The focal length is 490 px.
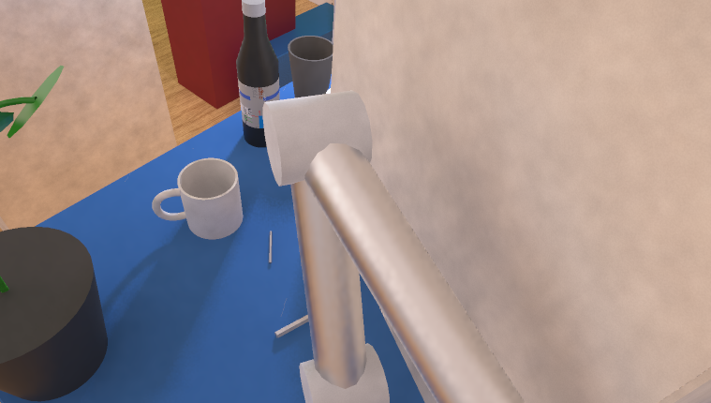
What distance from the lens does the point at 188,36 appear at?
6.848 ft

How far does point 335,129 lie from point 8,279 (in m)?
0.359

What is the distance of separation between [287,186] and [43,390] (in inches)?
15.04

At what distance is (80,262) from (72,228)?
0.711 ft

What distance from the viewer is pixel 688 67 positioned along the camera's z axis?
185 millimetres

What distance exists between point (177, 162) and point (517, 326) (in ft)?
1.895

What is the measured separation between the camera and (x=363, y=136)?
11.63 inches

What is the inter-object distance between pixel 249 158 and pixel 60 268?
0.349 meters

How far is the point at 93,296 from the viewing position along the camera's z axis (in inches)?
18.08

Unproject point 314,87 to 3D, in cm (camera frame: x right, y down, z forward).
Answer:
(-6.9, -19.1, 81.4)

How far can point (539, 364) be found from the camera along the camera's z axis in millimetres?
320

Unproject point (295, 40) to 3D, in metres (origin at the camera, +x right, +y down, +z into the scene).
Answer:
(-0.100, -0.268, 0.809)

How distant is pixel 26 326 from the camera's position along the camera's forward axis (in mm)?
417

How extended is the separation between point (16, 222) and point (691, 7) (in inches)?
70.27

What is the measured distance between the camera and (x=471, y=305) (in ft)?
1.268

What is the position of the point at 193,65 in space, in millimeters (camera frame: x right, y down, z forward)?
(-733, -617, 2197)

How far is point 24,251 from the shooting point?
0.465 metres

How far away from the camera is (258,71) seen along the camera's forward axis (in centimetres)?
67.7
